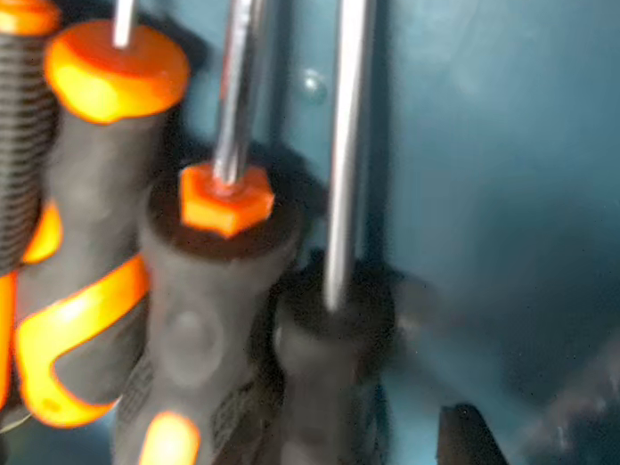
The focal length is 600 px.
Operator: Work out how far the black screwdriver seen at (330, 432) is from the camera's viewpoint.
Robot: Around 0.110 m.
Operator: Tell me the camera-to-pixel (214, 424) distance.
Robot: Around 0.108 m.
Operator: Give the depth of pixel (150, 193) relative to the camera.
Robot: Around 0.098 m.
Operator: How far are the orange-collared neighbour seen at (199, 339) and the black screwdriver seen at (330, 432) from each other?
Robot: Around 0.028 m.
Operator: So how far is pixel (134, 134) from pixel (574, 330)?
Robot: Around 0.081 m.
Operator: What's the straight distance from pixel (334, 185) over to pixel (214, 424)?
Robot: Around 0.043 m.
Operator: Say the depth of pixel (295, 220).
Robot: Around 0.099 m.
